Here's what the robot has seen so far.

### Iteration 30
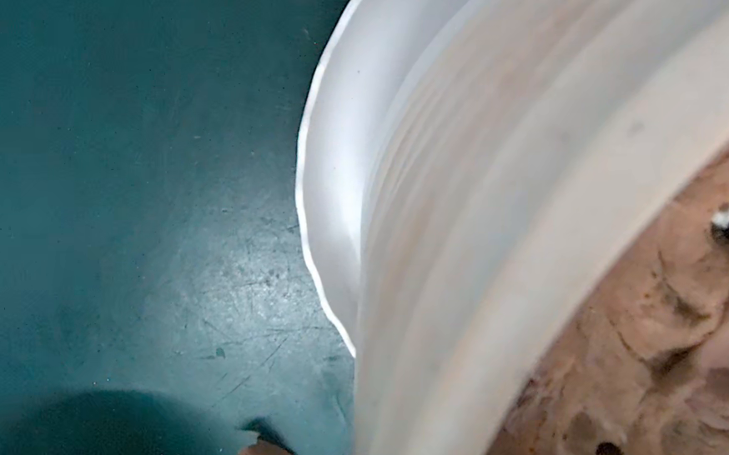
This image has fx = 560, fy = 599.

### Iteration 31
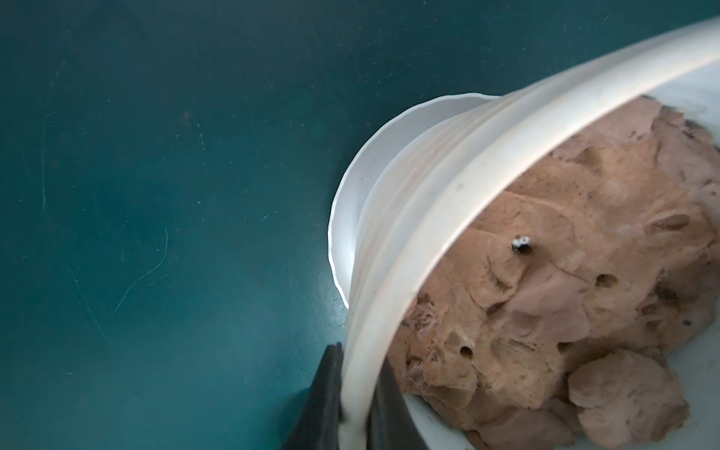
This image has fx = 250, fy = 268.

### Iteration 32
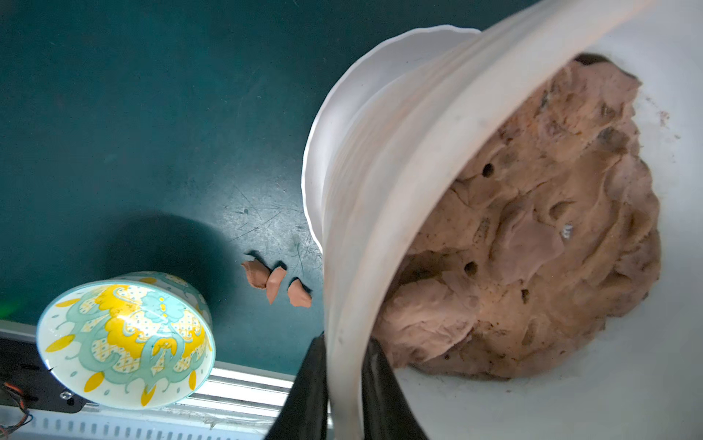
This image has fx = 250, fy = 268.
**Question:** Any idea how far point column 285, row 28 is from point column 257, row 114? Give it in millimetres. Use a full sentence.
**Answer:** Between point column 285, row 28 and point column 257, row 114, the distance is 61 mm.

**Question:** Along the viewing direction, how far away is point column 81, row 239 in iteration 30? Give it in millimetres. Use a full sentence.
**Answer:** The camera sees point column 81, row 239 in iteration 30 at a depth of 234 mm.

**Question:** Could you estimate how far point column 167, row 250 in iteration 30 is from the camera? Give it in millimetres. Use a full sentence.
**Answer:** From where the picture was taken, point column 167, row 250 in iteration 30 is about 236 mm away.

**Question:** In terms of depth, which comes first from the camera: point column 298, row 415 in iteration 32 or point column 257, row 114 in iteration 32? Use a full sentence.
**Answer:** Of point column 298, row 415 in iteration 32 and point column 257, row 114 in iteration 32, the shallower in depth is point column 298, row 415 in iteration 32.

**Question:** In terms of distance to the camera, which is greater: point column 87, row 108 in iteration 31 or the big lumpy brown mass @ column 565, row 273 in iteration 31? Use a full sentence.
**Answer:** Of point column 87, row 108 in iteration 31 and the big lumpy brown mass @ column 565, row 273 in iteration 31, the more remote from the camera is point column 87, row 108 in iteration 31.

